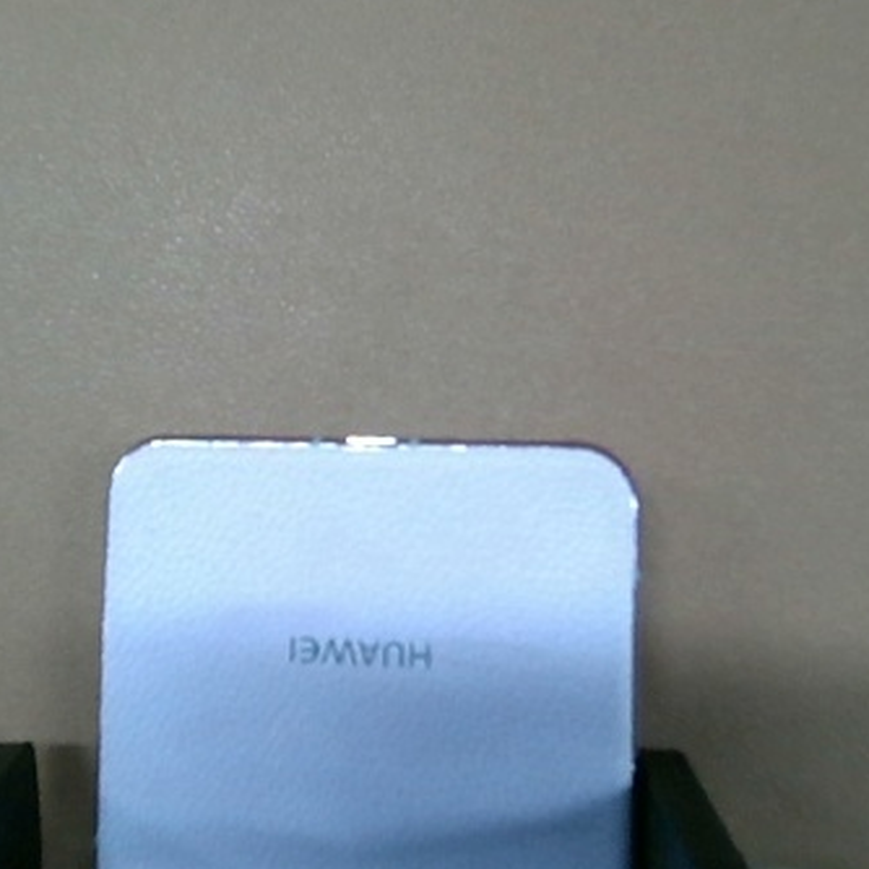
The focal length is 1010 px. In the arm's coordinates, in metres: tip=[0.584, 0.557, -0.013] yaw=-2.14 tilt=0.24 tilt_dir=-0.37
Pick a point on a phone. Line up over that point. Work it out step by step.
Phone: at (365, 774)
Spot straight below the gripper: (343, 773)
Offset right in the picture: about 0.006 m
Offset up in the picture: about 0.006 m
Picture right, in the arm's axes = (cos(yaw), sin(yaw)) = (cos(-2.14), sin(-2.14)) = (-0.539, -0.842)
Picture up, in the arm's axes = (-sin(yaw), cos(yaw)) = (0.842, -0.539)
Move = offset right * picture right + offset up * picture up = 0.006 * (-0.539, -0.842) + 0.006 * (0.842, -0.539) = (0.002, -0.008) m
New position = tip + move = (0.584, 0.557) + (0.002, -0.008) = (0.586, 0.549) m
Length of the move = sqrt(0.002^2 + (-0.008)^2) = 0.008 m
Lined up to begin with (within 0.02 m)? 0.008 < 0.02, so yes
